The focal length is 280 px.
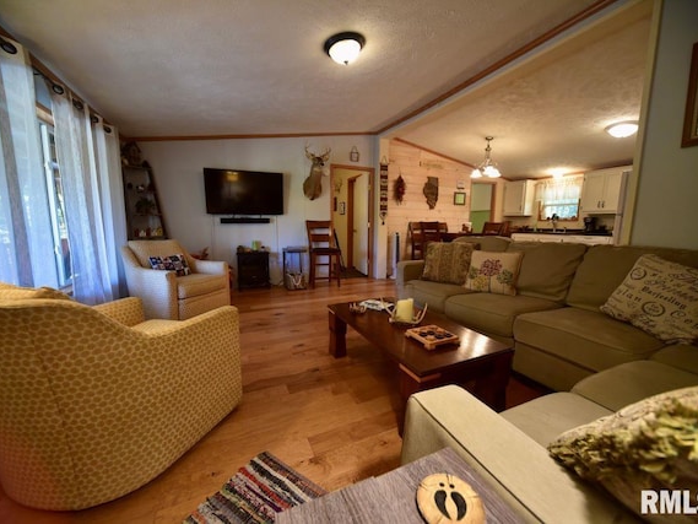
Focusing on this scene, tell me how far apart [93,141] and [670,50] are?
468 centimetres

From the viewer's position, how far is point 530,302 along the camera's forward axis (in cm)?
194

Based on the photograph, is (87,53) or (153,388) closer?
(153,388)

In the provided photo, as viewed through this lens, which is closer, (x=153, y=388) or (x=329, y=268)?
(x=153, y=388)

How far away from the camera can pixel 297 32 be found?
2.05 metres

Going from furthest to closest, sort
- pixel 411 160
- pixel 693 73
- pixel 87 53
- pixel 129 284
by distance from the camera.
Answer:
pixel 411 160 > pixel 129 284 > pixel 87 53 > pixel 693 73

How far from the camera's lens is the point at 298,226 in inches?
180

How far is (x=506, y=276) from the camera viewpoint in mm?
2206

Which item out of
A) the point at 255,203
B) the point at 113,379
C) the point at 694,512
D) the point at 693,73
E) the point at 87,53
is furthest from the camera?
the point at 255,203

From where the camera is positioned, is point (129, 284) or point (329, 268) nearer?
point (129, 284)

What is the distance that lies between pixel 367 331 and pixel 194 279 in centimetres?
194

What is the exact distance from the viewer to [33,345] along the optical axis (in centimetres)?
78

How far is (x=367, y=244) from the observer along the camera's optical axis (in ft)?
16.4

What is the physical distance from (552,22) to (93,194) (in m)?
4.13

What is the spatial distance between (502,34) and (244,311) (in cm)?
351

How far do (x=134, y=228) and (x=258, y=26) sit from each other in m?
3.29

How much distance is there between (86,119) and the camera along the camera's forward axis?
257 cm

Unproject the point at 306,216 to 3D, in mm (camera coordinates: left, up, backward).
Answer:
(709, 752, -4592)

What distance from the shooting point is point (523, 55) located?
2.38m

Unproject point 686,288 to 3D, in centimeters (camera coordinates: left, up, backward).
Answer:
(-166, -13, -137)

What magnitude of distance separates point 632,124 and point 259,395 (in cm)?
462

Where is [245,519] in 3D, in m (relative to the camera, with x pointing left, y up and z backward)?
(0.35, -0.88, -0.96)

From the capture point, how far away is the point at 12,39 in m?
1.62
